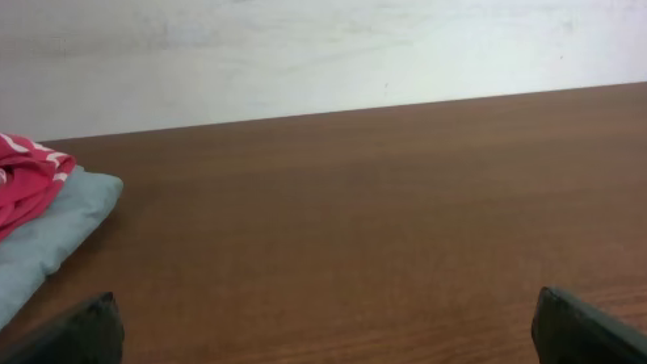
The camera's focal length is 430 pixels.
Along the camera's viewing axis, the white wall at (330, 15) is 0.557 m out.
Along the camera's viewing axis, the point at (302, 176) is 0.479 m out.
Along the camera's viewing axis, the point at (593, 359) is 0.075 m out.
